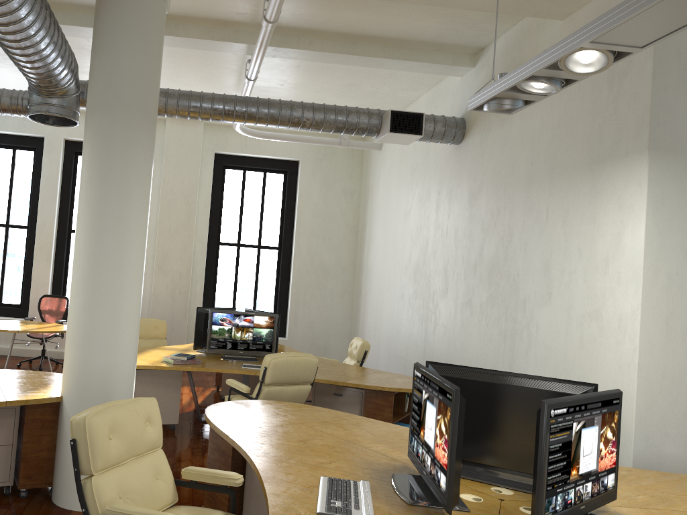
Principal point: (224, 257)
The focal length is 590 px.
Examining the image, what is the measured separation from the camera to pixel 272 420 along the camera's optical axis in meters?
3.95

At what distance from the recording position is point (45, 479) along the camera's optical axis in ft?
13.8

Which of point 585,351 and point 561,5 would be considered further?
point 561,5

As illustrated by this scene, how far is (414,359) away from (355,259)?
3377 millimetres

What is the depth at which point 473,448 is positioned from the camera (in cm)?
308

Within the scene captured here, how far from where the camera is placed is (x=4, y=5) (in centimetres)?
397

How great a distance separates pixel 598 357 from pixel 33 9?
4.85 m

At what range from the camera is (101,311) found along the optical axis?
4.09 metres

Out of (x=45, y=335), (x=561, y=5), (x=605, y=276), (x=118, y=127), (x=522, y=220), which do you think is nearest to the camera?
(x=118, y=127)

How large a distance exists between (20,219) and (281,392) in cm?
1271

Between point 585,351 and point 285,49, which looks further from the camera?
point 285,49

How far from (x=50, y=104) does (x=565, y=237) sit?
4.81 m

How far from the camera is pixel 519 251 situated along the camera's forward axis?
5581mm

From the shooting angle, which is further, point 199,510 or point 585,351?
point 585,351

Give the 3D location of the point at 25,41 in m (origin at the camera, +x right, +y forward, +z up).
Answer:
(-1.53, 4.56, 1.65)

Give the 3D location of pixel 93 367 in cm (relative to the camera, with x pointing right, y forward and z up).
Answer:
(-90, 408, -75)

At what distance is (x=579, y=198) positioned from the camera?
4.78 meters

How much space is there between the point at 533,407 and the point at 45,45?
4.30 m

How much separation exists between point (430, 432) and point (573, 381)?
81 centimetres

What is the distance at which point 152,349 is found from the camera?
282 inches

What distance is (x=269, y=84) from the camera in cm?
842

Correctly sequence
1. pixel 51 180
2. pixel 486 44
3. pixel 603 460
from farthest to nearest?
pixel 51 180
pixel 486 44
pixel 603 460

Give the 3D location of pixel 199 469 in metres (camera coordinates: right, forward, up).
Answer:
(-0.13, 3.02, -1.08)
